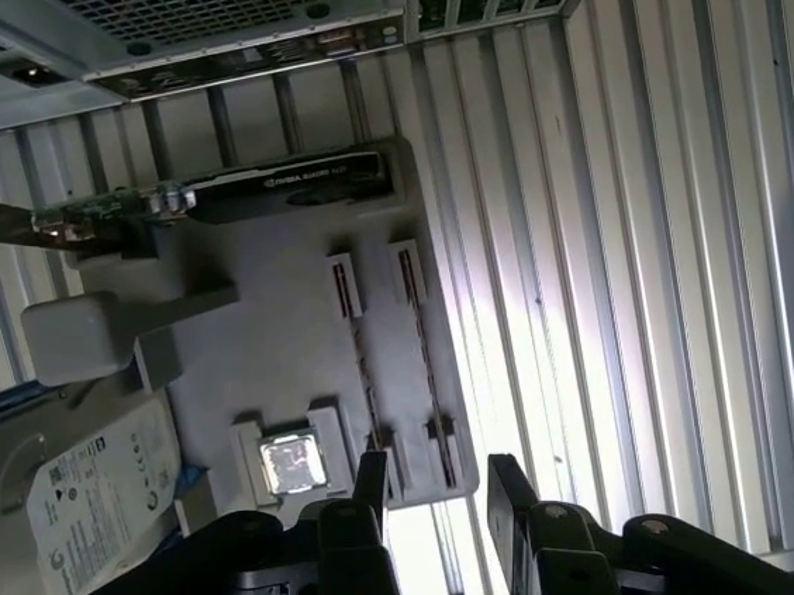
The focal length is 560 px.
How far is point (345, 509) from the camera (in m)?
0.109
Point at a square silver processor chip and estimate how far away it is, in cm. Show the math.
Position in the image: (292, 456)
Opposite edges: (265, 469), (322, 457)
Size in the image = sqrt((322 - 265)^2 + (469 - 457)^2) = 58 px
Real size: about 3.4 cm
Depth = focal length * real size / size in the image = 560 * 3.4 / 58 = 32.8 cm
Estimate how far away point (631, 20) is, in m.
0.305
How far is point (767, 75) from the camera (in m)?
0.307
